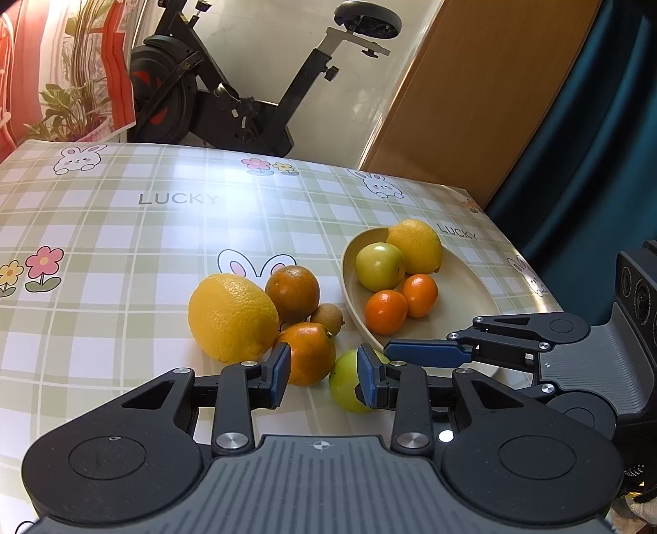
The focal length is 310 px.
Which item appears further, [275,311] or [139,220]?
[139,220]

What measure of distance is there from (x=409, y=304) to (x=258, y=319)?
0.474ft

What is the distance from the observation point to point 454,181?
64.6cm

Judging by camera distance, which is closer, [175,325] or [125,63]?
[175,325]

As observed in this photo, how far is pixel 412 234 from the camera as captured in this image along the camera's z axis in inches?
11.68

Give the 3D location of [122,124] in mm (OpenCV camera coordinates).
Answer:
(-706, -542, 821)

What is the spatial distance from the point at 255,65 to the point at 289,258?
1.178 m

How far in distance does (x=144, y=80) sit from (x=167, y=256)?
1043 millimetres

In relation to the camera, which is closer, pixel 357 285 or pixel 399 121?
pixel 357 285

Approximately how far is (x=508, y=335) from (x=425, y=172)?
1.847 ft

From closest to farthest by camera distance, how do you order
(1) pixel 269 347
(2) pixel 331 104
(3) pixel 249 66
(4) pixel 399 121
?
1. (1) pixel 269 347
2. (4) pixel 399 121
3. (3) pixel 249 66
4. (2) pixel 331 104

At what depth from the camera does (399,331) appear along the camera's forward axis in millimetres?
267

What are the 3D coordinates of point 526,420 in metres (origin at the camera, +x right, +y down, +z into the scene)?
(0.050, 0.035, 0.057)

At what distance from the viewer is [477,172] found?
613mm

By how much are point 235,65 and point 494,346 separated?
1.367 meters

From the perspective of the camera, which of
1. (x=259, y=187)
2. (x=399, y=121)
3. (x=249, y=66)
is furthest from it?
(x=249, y=66)

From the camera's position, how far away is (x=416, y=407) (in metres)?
0.074

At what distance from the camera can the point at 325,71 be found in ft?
2.577

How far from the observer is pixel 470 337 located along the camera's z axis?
17.7cm

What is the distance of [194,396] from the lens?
89 millimetres

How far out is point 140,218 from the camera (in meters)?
0.259

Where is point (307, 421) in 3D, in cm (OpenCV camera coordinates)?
(-0.9, 9.7, 19.2)

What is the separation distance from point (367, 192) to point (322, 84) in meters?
0.969
